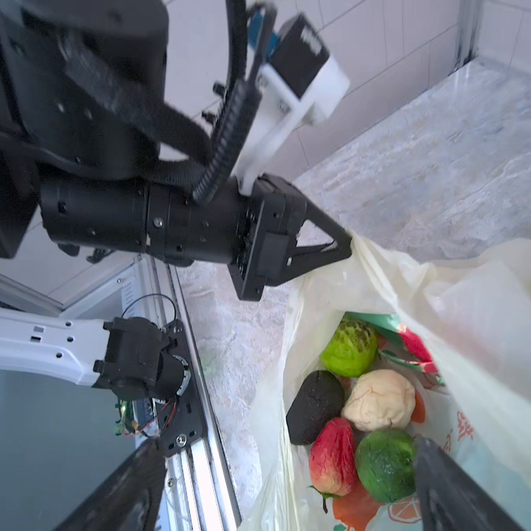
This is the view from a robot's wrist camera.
How far is the dark green oval fruit at <318, 401> from my fingertips?

10.7 inches

distance gripper fingertips→the round green fruit at <348, 355>?

10.4 inches

